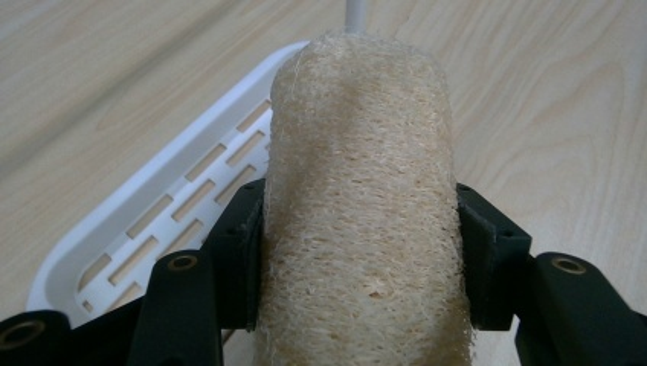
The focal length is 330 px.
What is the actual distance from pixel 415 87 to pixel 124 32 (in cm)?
18.9

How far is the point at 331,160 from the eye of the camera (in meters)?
0.062

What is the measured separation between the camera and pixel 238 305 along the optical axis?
0.067 m

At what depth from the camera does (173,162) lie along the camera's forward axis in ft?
0.441

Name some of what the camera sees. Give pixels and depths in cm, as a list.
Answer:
- tan loofah sponge (359,229): 5.7 cm
- white slotted rack (164,206): 13.8 cm

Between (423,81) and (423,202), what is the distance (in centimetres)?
2.6

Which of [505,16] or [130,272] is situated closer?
[130,272]

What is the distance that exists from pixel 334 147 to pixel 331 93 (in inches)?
0.46

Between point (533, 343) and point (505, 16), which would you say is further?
point (505, 16)

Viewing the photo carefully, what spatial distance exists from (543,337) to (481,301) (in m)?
0.011

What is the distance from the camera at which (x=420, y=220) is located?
0.061 m

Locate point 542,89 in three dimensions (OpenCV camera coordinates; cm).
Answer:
(11.3, -4.8, 16.8)

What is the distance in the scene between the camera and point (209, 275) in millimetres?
61

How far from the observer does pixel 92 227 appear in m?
0.119

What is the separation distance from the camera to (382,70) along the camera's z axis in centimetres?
6.7

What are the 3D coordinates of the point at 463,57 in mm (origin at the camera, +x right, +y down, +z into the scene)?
(76, -68, 177)

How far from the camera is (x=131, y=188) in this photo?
4.96 inches

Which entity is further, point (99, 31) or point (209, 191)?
point (99, 31)
